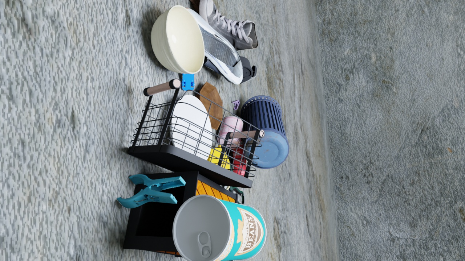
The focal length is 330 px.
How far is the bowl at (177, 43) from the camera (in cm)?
75.3
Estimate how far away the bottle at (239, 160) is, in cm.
101.6
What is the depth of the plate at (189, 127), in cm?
80.0
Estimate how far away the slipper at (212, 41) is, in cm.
92.2
